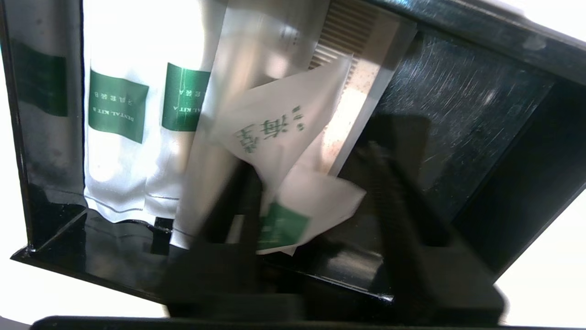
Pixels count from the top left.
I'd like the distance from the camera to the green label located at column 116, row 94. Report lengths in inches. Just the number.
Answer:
5.2
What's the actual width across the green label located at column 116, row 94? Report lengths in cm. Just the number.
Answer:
2.5
